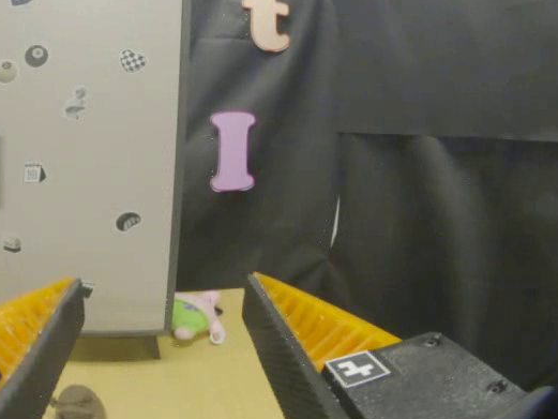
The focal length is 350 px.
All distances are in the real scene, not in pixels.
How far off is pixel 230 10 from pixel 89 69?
82.0cm

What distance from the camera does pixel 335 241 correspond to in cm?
136.1

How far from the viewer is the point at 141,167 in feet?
1.805

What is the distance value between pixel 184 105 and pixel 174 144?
8.0cm

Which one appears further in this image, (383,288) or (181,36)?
(383,288)

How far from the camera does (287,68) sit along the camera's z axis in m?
1.157

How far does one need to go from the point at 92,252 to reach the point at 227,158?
0.693m

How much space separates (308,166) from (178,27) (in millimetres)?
840

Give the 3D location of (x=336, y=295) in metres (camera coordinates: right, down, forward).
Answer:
(0.253, 0.392, 1.336)

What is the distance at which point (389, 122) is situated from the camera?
1.100 m

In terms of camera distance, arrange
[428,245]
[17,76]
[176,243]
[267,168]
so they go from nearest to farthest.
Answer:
[17,76]
[176,243]
[428,245]
[267,168]

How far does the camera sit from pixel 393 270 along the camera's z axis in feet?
3.668

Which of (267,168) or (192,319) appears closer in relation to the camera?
(192,319)

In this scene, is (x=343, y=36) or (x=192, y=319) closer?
(x=192, y=319)

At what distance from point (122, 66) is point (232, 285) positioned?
3.370 feet

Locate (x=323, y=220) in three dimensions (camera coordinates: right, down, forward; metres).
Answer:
(0.179, 0.052, 1.352)

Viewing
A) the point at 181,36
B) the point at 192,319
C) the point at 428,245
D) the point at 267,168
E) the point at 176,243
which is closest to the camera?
the point at 181,36

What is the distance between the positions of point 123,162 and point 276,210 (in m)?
0.804

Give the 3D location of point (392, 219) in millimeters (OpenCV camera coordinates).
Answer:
(392, 53, 1129)

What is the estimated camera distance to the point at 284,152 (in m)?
1.248

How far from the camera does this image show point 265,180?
4.099 feet

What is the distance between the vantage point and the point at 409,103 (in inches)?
39.99

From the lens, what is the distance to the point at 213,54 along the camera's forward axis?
3.462 feet
